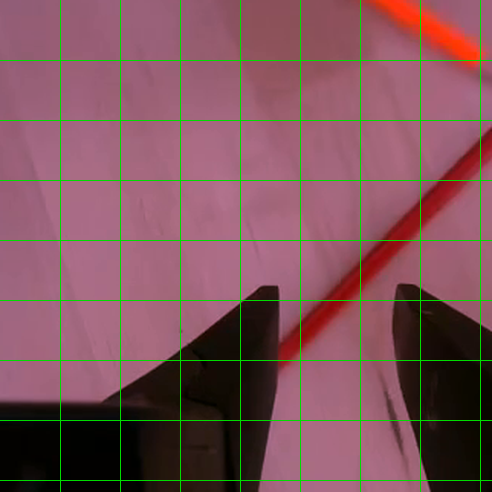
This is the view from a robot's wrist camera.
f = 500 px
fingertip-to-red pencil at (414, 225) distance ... 71 mm
